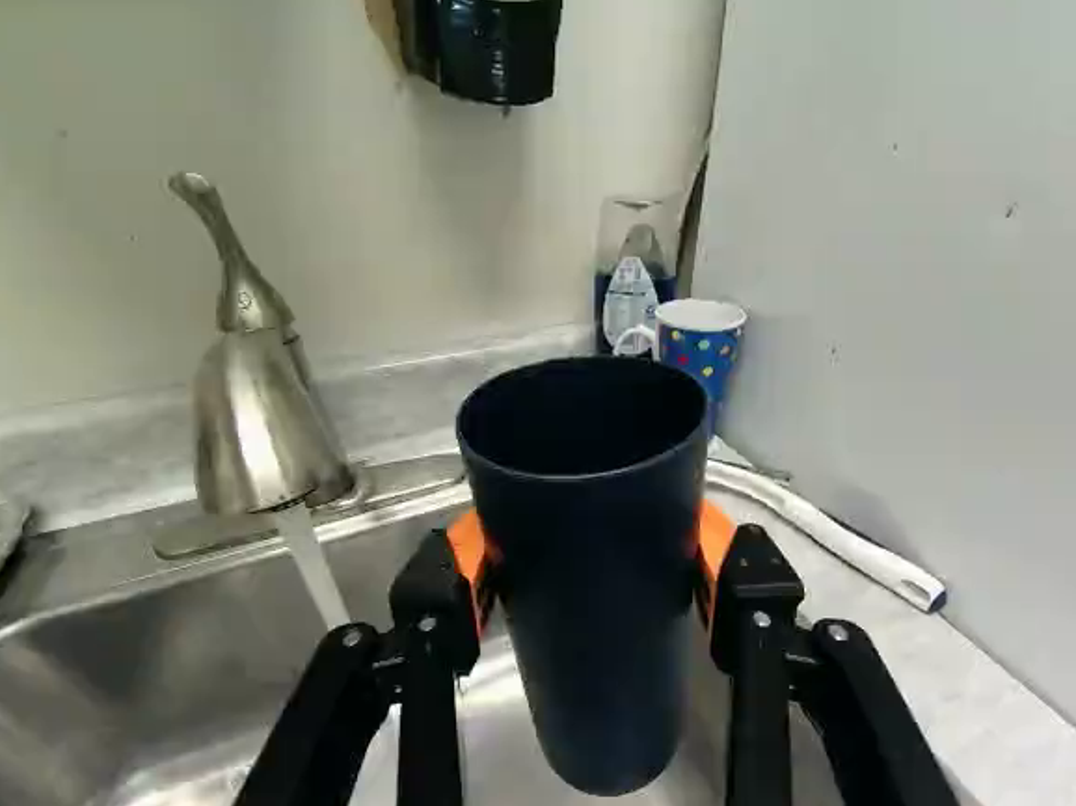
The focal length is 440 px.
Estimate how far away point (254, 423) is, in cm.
18.0
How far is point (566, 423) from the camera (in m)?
0.183
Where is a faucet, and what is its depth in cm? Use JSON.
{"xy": [269, 451], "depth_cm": 17.7}
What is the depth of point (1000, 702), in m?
0.270
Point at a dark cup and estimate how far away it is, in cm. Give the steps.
Position in the image: (583, 451)
Opposite edges: (582, 358), (582, 790)
Apparent span = 790 - 358 = 432 px
Physical span: about 17.9 cm
Depth = focal length * physical span / apparent span = 440 * 17.9 / 432 = 18.2 cm
